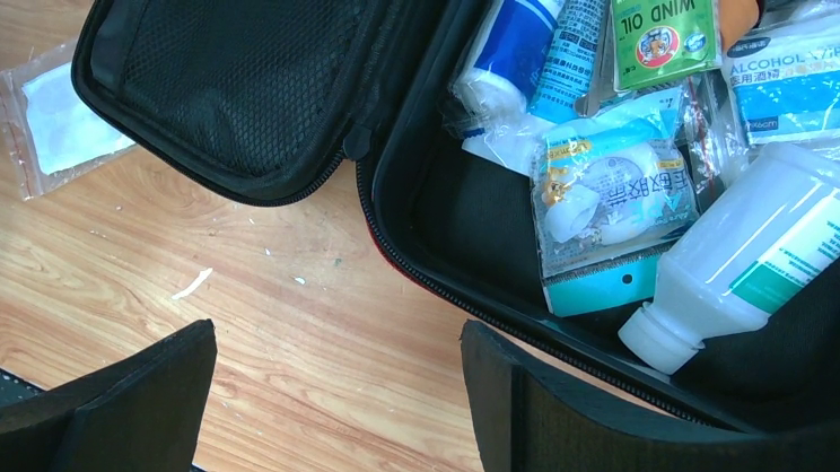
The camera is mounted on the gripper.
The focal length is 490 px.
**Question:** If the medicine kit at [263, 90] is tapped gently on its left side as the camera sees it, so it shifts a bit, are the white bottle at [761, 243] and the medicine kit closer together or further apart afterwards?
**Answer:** Closer together

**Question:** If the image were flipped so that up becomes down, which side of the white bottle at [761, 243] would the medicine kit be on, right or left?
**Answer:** Left

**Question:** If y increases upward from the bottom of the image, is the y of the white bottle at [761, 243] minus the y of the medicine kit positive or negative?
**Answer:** Negative

